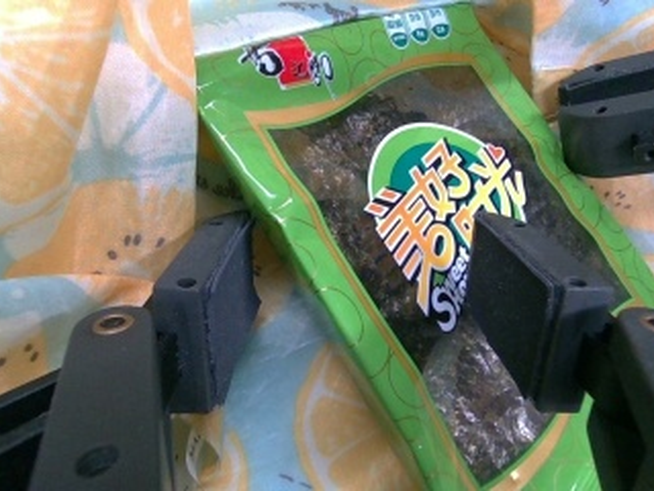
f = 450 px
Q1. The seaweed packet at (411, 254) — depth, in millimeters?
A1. 107mm

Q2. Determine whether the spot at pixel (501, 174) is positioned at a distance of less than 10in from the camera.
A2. yes

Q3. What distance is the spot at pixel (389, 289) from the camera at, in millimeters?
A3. 101mm

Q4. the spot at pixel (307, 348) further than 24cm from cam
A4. no

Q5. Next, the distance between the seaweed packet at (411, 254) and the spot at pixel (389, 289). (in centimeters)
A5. 1.1cm

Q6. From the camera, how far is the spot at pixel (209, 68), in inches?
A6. 4.0in

